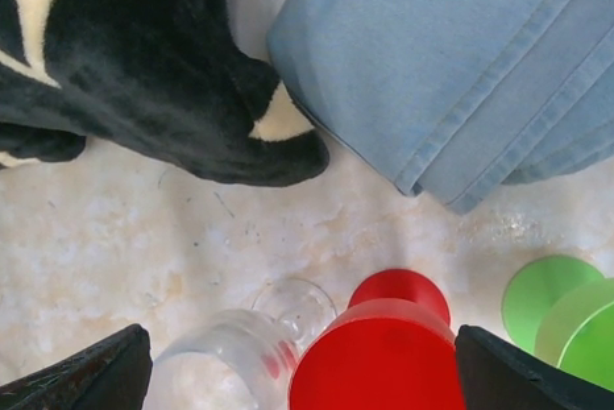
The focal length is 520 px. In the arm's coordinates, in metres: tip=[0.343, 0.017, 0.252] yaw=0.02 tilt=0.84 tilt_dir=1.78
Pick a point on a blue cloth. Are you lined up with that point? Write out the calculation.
Blue cloth: pixel (472, 67)
Spot straight below the gripper: (373, 278)
Gap right in the picture ≈ 0.063 m
Gap up in the picture ≈ 0.135 m
Picture right, in the arm's axes = (cos(yaw), sin(yaw)) = (cos(0.02), sin(0.02)) = (1.000, 0.020)
Picture up, in the arm's axes = (-sin(yaw), cos(yaw)) = (-0.020, 1.000)
Move = gap right · picture right + gap up · picture up = 0.063 · (1.000, 0.020) + 0.135 · (-0.020, 1.000) = (0.060, 0.136) m
Target = tip + move = (0.343, 0.017) + (0.060, 0.136) = (0.403, 0.153) m
Length of the move = √(0.060² + 0.136²) = 0.149 m
Lined up (within 0.02 m)? 0.149 ≥ 0.02, so no
